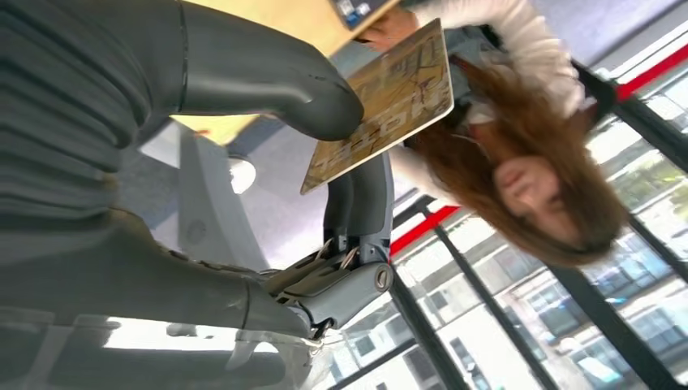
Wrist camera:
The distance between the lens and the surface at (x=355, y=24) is 62.3 cm.
